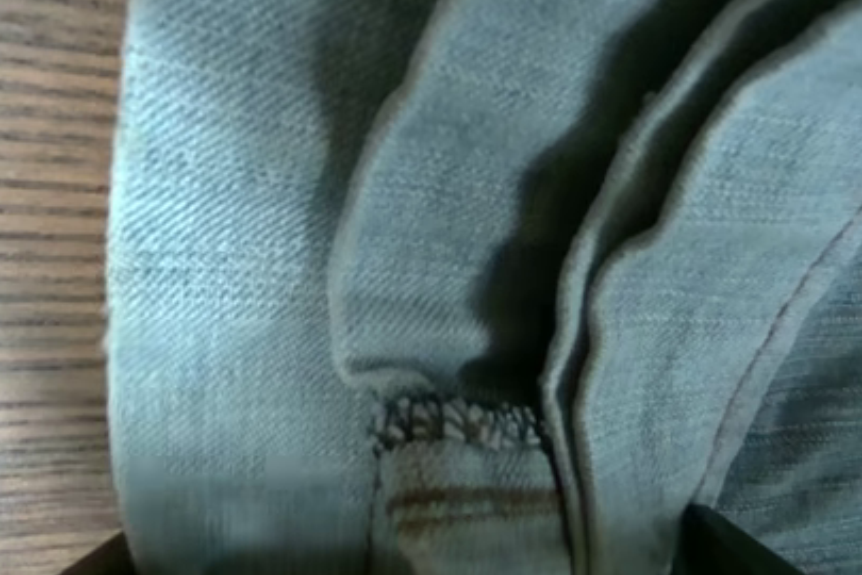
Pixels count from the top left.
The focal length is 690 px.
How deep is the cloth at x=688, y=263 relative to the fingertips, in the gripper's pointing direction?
9 mm
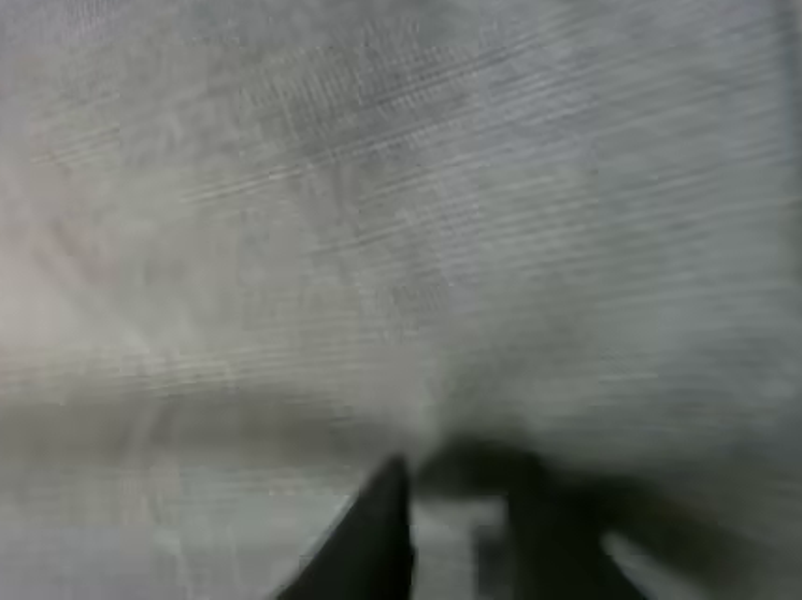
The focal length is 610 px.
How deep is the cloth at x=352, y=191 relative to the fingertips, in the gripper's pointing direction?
9 mm
